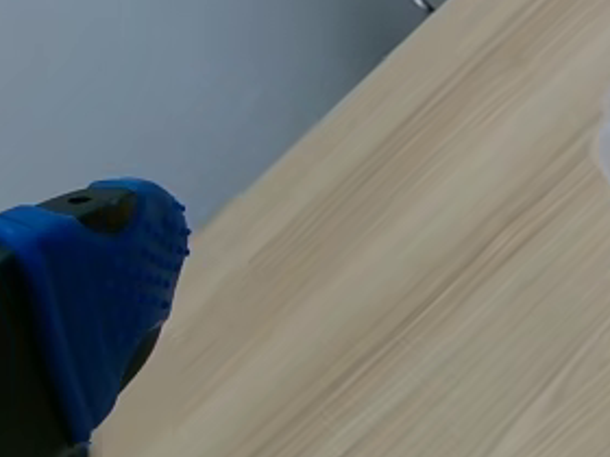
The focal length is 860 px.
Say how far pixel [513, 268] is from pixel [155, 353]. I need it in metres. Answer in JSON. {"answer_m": 0.265}
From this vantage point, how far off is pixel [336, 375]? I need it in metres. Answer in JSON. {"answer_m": 0.449}
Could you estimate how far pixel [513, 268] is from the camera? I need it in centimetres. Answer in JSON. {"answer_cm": 40.5}
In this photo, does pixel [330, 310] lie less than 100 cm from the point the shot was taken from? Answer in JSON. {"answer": true}
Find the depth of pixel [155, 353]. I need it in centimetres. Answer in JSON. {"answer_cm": 57.7}
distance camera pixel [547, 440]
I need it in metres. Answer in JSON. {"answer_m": 0.340}
